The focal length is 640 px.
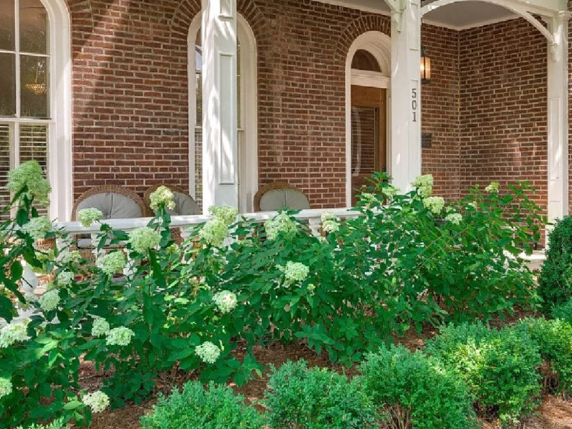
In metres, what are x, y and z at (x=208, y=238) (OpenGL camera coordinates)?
(-0.41, -0.12, -3.36)

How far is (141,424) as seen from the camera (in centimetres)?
277

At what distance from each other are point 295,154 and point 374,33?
2.43 metres

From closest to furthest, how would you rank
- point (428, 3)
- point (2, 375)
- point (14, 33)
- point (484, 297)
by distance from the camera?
point (2, 375) < point (484, 297) < point (14, 33) < point (428, 3)

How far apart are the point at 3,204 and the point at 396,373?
4970 mm

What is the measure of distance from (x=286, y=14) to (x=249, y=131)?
5.65 ft

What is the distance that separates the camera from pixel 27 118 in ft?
22.2

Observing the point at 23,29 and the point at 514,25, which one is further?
the point at 514,25

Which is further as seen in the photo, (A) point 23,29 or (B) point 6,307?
(A) point 23,29

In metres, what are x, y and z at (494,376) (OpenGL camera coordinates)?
(1.13, -0.87, -3.56)

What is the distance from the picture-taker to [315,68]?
9.02 m

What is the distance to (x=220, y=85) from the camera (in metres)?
5.74

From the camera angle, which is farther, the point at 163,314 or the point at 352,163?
the point at 352,163

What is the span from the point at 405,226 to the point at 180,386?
1845mm

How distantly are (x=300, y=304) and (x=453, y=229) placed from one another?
1.70 metres

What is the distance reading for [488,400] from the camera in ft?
11.6

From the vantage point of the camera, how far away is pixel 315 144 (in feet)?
29.9

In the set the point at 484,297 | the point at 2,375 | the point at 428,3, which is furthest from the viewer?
the point at 428,3

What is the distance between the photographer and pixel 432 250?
4615mm

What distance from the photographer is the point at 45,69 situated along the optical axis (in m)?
6.85

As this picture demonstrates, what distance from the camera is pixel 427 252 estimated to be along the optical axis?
179 inches

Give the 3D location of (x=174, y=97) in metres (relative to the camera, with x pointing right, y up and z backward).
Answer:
(-1.34, 1.42, -7.66)

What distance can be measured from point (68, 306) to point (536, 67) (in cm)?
876
